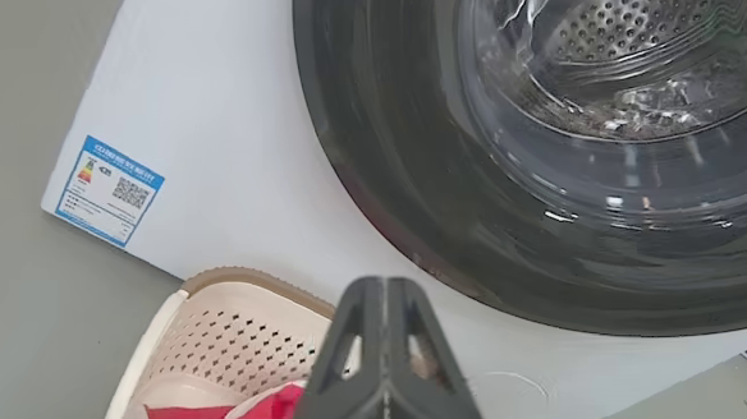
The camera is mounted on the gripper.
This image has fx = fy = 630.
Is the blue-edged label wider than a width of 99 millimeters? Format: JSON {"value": false}
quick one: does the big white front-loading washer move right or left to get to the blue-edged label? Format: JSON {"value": "left"}
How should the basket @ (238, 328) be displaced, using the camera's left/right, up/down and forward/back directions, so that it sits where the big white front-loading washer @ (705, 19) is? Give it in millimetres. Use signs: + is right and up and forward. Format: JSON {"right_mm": 340, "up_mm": 222, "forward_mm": -102}
